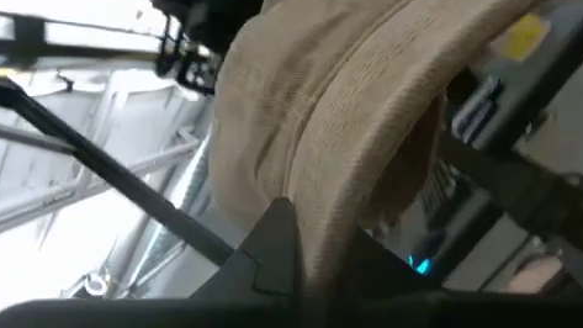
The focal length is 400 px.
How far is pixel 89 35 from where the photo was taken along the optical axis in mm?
1600

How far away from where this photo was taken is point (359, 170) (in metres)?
0.080

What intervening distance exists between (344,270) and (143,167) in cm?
460.2

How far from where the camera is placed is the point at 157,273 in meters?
5.222

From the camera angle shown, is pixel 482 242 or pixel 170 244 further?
pixel 170 244

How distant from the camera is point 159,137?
14.843 feet

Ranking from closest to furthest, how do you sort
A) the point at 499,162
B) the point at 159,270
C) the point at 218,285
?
the point at 218,285 → the point at 499,162 → the point at 159,270

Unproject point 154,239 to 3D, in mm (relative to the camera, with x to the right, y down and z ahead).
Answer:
(-1802, 995, 5177)

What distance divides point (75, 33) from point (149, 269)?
4.280 metres

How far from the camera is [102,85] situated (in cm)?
313.3

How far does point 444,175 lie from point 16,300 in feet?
13.646

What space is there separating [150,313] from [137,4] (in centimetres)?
341.4

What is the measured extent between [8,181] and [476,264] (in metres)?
3.263

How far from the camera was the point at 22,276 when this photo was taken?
3600mm

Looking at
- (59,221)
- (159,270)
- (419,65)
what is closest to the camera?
(419,65)

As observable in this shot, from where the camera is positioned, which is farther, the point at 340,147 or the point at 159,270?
the point at 159,270

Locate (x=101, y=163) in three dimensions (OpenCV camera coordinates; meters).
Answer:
(-0.355, -0.001, 0.724)

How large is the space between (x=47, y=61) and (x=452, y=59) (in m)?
1.725

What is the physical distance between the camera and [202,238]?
705 millimetres

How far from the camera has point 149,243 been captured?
5.190 m

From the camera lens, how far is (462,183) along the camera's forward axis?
43.05 inches

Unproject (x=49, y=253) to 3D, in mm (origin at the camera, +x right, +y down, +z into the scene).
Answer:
(-2378, 882, 3782)
